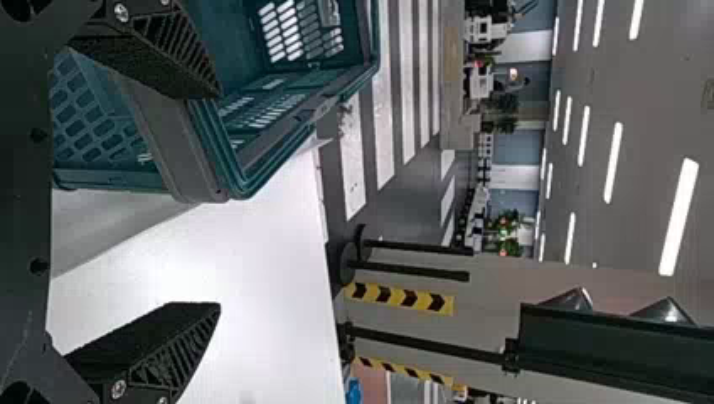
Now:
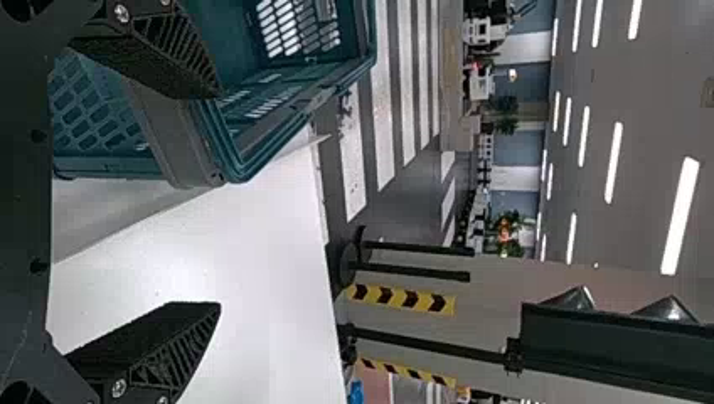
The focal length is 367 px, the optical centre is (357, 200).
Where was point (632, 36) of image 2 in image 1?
[633, 36]
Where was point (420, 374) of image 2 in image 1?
[417, 373]
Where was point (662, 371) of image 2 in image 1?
[659, 372]
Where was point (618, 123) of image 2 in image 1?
[618, 123]
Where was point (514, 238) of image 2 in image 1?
[513, 236]
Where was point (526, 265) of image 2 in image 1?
[524, 264]
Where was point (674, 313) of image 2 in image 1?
[671, 315]
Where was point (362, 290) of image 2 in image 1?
[362, 289]
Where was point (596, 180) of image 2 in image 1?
[596, 180]
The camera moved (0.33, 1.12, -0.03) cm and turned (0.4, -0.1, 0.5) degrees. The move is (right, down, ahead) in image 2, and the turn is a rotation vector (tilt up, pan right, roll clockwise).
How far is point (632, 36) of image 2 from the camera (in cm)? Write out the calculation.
Same point in image 1: (633, 36)
Lens distortion: small
Corrected for the turn = (633, 36) rotated by (-0.4, 0.1, -0.5) degrees = (632, 36)
Disparity in x = 632 - 632 = 0 px, too small to triangulate
Depth by eye ≈ 503.5 cm
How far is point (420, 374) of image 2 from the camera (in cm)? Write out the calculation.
Same point in image 1: (417, 373)
Lens distortion: small
Corrected for the turn = (417, 373) rotated by (-0.4, 0.1, -0.5) degrees = (419, 376)
Disparity in y = 376 - 374 = 2 px, too small to triangulate
Depth by eye ≈ 271.1 cm
